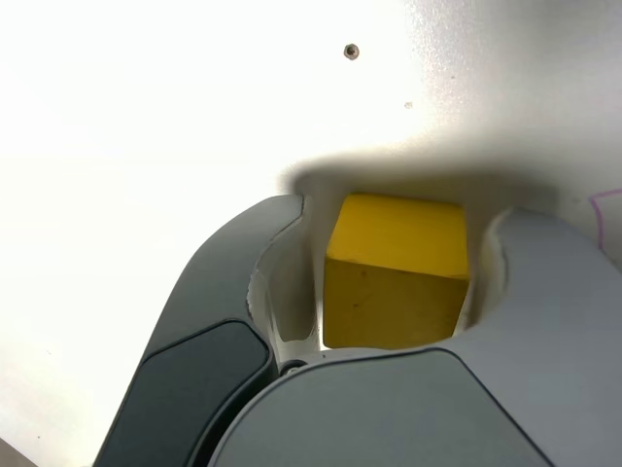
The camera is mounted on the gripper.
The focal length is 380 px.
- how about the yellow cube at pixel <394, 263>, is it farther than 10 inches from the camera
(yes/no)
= no
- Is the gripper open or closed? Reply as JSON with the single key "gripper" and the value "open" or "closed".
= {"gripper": "open"}
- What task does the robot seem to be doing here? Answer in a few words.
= Grasping a small cube
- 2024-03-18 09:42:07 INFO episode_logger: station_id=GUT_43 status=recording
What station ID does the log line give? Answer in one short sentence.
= The station ID is GUT_43.
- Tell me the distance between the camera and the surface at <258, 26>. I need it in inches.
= 4.5
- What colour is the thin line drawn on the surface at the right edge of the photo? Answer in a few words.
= Pinkish purple
